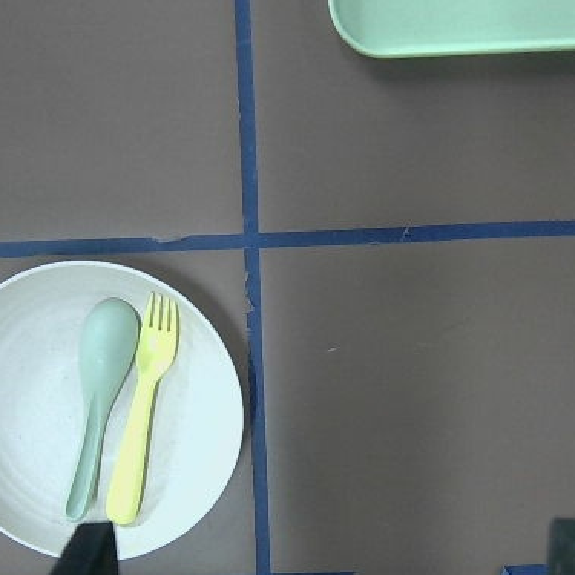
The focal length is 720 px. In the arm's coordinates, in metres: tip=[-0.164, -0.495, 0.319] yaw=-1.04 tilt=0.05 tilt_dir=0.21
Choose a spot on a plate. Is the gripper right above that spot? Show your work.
Plate: at (9, 413)
Where the gripper would land: (300, 345)
Gap right in the image ≈ -0.196 m
Gap up in the image ≈ -0.042 m
Image right, in the arm's axes = (cos(yaw), sin(yaw)) = (cos(-1.04), sin(-1.04)) = (0.506, -0.862)
Image up, in the arm's axes = (-sin(yaw), cos(yaw)) = (0.862, 0.506)
Move = gap right × image right + gap up × image up = -0.196 × (0.506, -0.862) + (-0.042) × (0.862, 0.506) = (-0.135, 0.148) m
New position = tip + move = (-0.164, -0.495) + (-0.135, 0.148) = (-0.299, -0.347) m
Distance to move = √((-0.135)² + 0.148²) = 0.200 m
Lined up (within 0.02 m)? 0.200 ≥ 0.02, so no
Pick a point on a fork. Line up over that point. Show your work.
Fork: at (160, 328)
Where the gripper would land: (300, 345)
Gap right in the image ≈ -0.090 m
Gap up in the image ≈ 0.015 m
Image right, in the arm's axes = (cos(yaw), sin(yaw)) = (cos(-1.04), sin(-1.04)) = (0.506, -0.862)
Image up, in the arm's axes = (-sin(yaw), cos(yaw)) = (0.862, 0.506)
Move = gap right × image right + gap up × image up = -0.090 × (0.506, -0.862) + 0.015 × (0.862, 0.506) = (-0.033, 0.085) m
New position = tip + move = (-0.164, -0.495) + (-0.033, 0.085) = (-0.197, -0.410) m
Distance to move = √((-0.033)² + 0.085²) = 0.091 m
Lined up before the move (within 0.02 m)? 0.091 ≥ 0.02, so no
